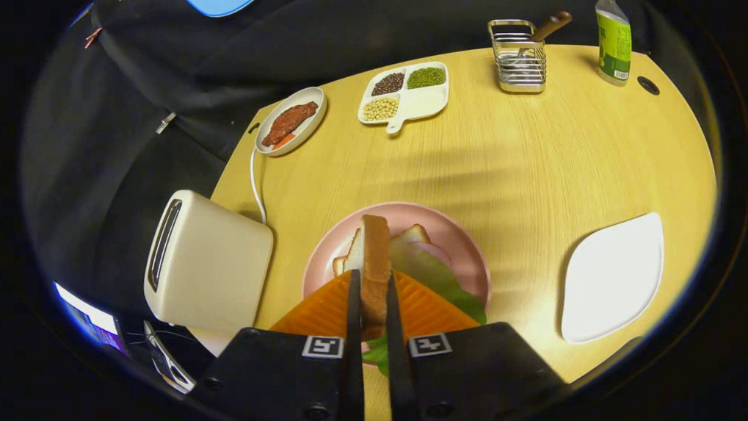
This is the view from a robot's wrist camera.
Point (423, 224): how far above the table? around 0.020 m
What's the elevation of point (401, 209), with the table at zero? around 0.030 m
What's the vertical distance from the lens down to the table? around 0.255 m
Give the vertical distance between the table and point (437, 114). around 0.000 m
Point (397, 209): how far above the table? around 0.029 m
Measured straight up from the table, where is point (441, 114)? around 0.000 m
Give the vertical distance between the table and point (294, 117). around 0.027 m
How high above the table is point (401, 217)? around 0.022 m
